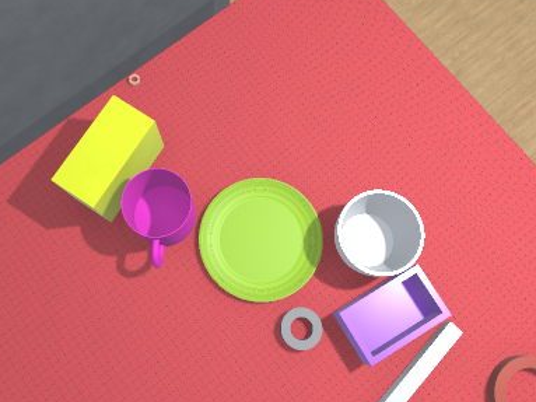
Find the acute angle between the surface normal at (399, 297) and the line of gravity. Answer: 0 deg
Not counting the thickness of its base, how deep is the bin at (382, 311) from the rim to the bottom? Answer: 4.3 centimeters
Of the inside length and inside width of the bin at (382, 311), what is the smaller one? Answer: 6.2 centimeters
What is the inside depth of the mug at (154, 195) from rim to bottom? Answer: 10.5 centimeters
